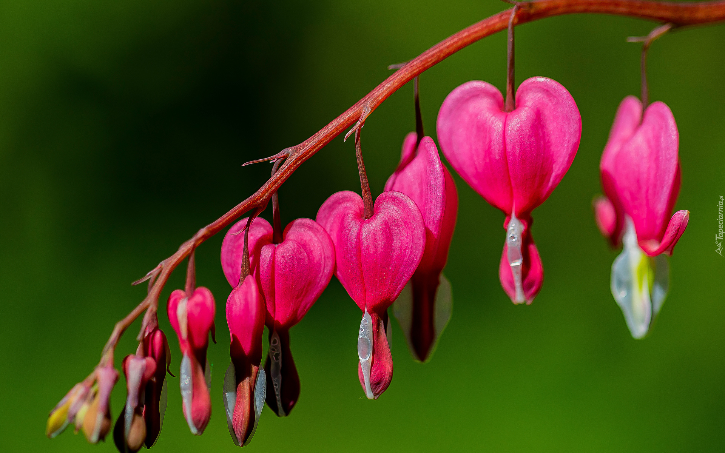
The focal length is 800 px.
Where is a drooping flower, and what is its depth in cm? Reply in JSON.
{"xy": [642, 207], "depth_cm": 9.6}
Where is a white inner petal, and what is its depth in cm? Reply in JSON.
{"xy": [366, 351], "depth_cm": 8.3}
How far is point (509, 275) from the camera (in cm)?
9.0
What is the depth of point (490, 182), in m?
0.088
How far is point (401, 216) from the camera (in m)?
0.085
